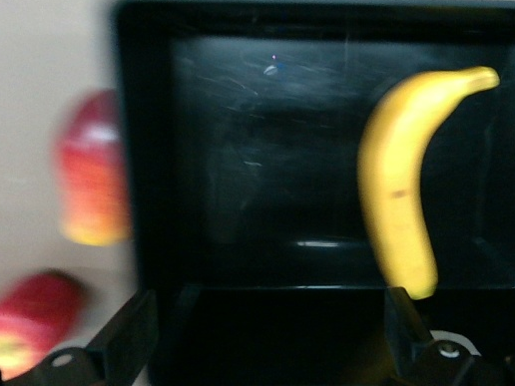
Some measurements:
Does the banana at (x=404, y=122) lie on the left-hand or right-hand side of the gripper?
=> Right.
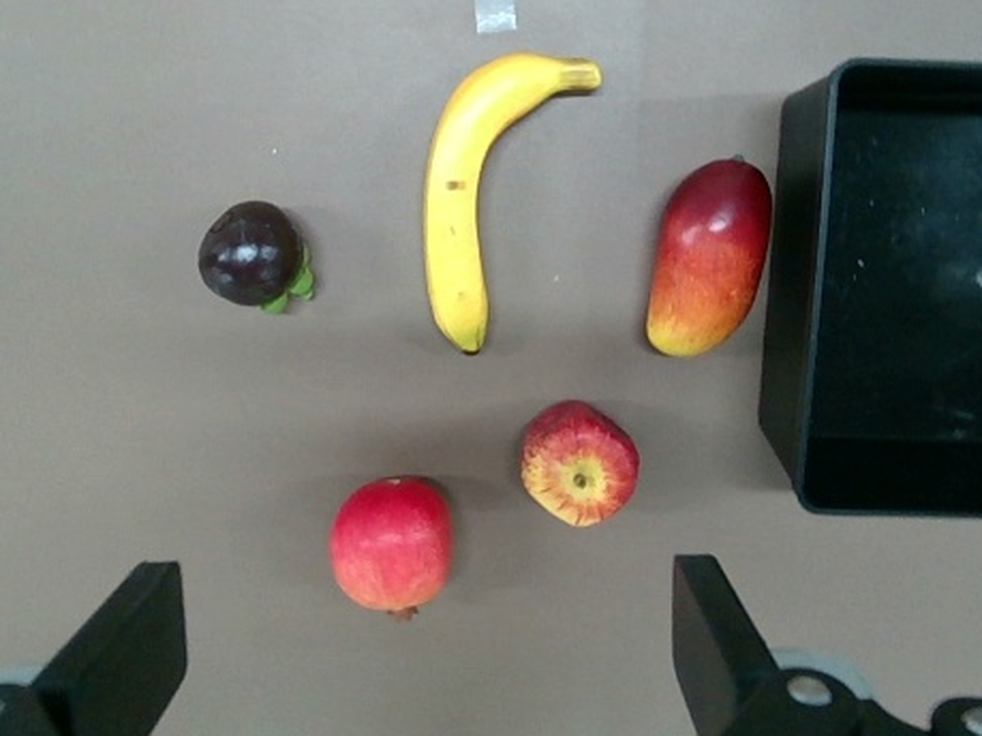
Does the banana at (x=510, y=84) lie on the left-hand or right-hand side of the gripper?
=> Right.
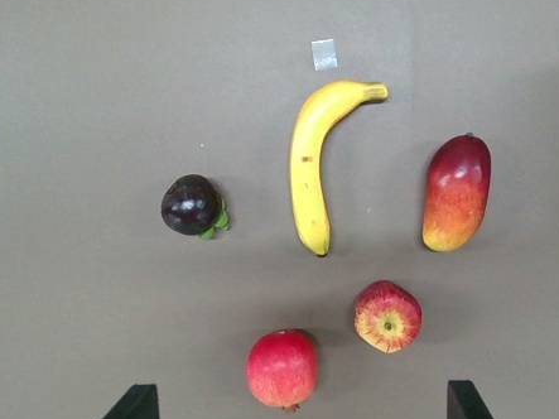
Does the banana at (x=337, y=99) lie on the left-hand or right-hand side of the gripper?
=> Right.
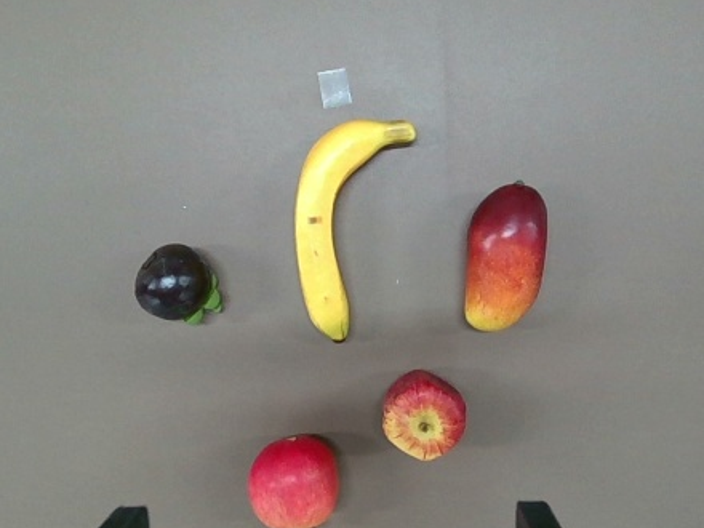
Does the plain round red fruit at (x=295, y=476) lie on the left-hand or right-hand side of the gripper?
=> Left.
